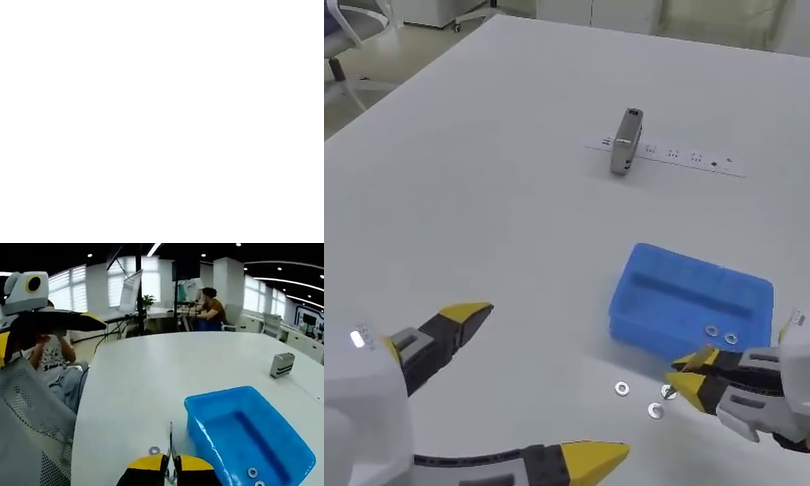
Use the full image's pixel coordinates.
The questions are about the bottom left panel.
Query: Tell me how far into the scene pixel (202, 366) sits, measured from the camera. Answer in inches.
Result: 15.1 in.
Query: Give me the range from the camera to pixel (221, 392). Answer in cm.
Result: 19.1 cm.
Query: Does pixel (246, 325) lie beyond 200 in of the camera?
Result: No.
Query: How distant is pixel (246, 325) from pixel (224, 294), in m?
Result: 1.047 m.
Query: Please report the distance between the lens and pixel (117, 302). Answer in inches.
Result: 148.7 in.
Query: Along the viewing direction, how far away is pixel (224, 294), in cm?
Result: 317.7 cm.
